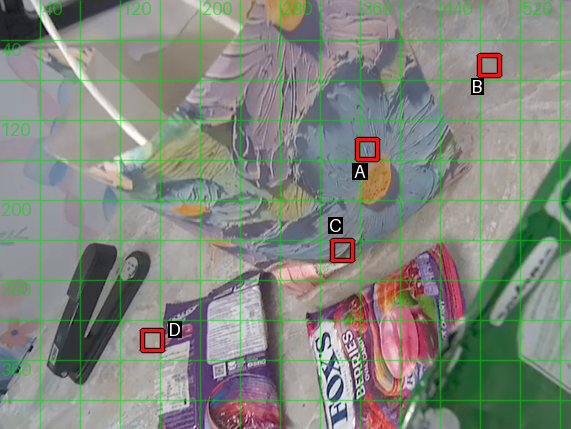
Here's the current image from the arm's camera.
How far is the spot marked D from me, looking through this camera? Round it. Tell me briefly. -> It's about 21 in away.
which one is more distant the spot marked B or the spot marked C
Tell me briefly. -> the spot marked B
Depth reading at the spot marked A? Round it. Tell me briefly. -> The camera is 12 in from the spot marked A.
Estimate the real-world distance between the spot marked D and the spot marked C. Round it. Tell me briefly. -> Roughly 11 in in a straight line.
